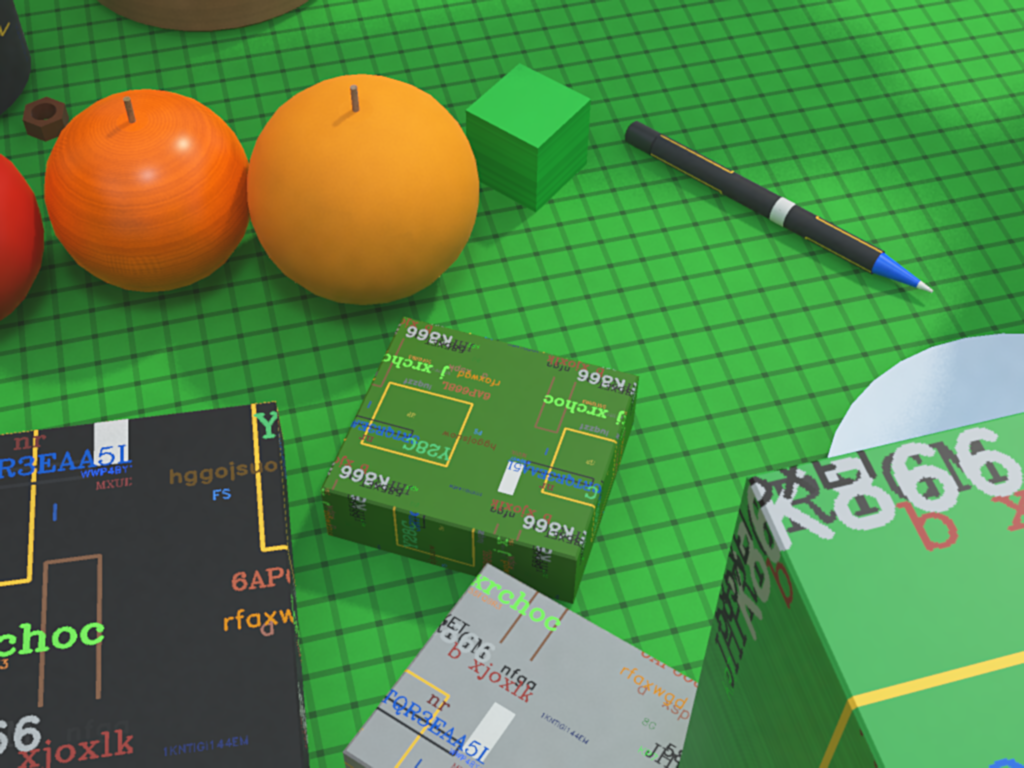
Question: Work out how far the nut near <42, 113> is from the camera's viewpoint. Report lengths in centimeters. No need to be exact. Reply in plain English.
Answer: The estimated depth of the nut near <42, 113> from the camera is 62 cm.

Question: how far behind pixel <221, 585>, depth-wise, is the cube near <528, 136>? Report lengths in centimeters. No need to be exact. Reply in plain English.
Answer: The extra depth of the cube near <528, 136> over pixel <221, 585> is 11 cm.

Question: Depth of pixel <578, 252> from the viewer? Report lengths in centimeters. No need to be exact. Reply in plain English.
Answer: The camera sees pixel <578, 252> at a depth of 58 cm.

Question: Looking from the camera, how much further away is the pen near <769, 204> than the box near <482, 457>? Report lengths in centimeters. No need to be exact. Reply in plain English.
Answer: The distance from the camera to the pen near <769, 204> exceeds that to the box near <482, 457> by 10 cm.

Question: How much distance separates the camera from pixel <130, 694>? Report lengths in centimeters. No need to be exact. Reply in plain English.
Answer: Looking through the camera, pixel <130, 694> is about 44 cm away.

